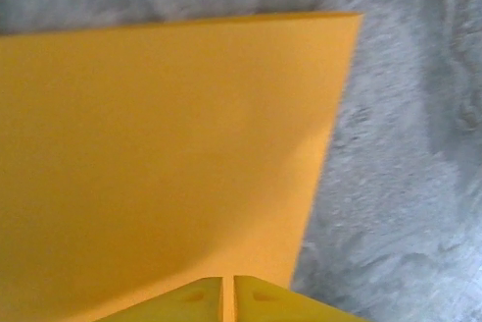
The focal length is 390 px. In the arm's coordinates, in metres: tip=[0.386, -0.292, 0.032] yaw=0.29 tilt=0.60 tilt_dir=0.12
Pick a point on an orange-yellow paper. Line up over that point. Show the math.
Orange-yellow paper: pixel (91, 172)
Going straight down, the gripper lands at: (204, 269)
Gap right in the picture ≈ -0.022 m
Gap up in the picture ≈ 0.040 m
Picture right, in the arm's axes = (cos(yaw), sin(yaw)) = (cos(0.29), sin(0.29)) = (0.958, 0.286)
Picture up, in the arm's axes = (-sin(yaw), cos(yaw)) = (-0.286, 0.958)
Move = gap right × picture right + gap up × picture up = -0.022 × (0.958, 0.286) + 0.040 × (-0.286, 0.958) = (-0.033, 0.032) m
Goal = tip + move = (0.386, -0.292) + (-0.033, 0.032) = (0.353, -0.260) m
Distance to move = √((-0.033)² + 0.032²) = 0.046 m
Lined up before the move (within 0.02 m)? 0.046 ≥ 0.02, so no
